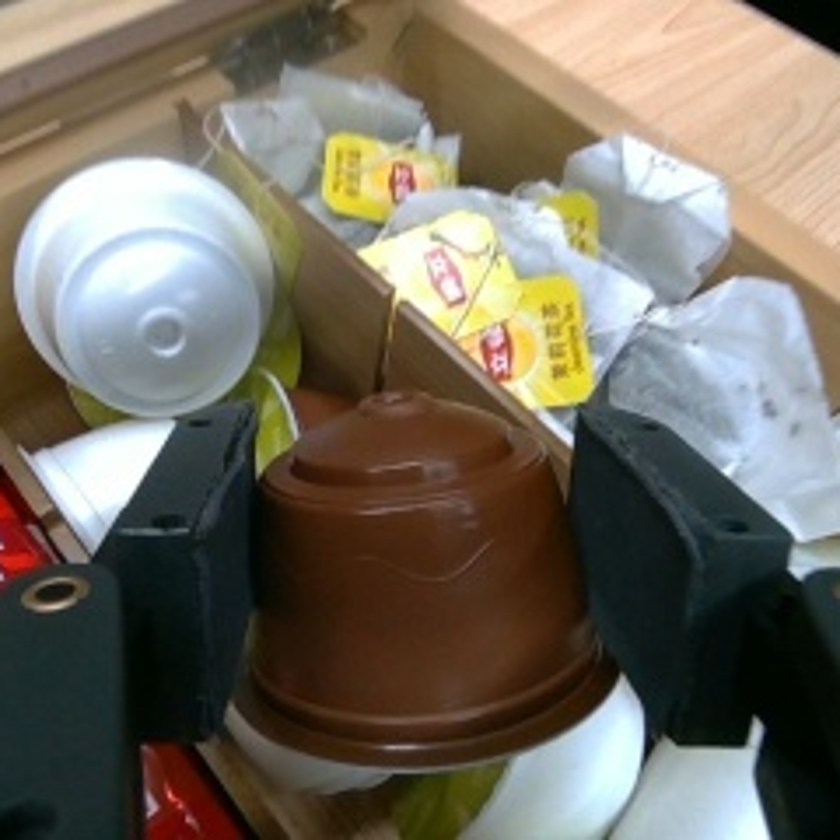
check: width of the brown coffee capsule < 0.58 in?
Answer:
No
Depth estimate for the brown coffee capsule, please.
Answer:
Roughly 2.9 in
